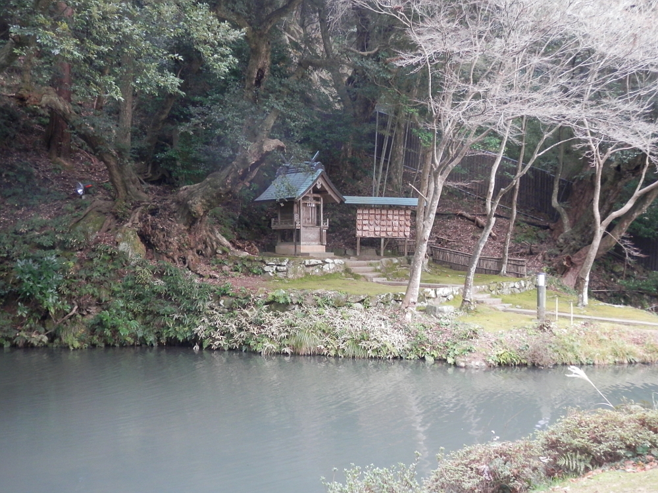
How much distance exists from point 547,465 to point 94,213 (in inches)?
549

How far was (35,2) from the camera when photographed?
8805mm

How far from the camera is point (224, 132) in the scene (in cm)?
1505

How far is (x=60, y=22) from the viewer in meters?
9.14

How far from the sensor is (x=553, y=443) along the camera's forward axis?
193 inches

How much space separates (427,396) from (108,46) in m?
8.38

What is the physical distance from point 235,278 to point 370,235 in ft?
18.0

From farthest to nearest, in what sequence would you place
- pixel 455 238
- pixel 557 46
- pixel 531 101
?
pixel 455 238 → pixel 557 46 → pixel 531 101

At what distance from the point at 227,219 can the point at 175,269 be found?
596 cm

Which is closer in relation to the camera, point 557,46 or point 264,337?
point 264,337

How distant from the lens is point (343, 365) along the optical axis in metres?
11.2

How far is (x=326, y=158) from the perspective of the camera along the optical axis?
76.1 ft

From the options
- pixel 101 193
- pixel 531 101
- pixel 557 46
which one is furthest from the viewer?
pixel 101 193

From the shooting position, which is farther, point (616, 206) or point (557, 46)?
point (616, 206)

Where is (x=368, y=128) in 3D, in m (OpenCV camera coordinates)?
(1.58, -4.68, 21.25)

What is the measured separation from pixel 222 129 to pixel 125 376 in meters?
8.00

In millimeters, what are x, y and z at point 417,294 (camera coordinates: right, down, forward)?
(2072, 1132, 12547)

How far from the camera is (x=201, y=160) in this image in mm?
17797

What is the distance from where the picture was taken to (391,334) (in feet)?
38.8

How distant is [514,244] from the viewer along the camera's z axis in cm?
2083

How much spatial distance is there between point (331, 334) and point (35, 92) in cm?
828

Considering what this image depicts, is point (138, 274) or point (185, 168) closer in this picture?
point (138, 274)

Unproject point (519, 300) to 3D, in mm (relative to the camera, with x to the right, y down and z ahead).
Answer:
(5645, 1589, 15883)
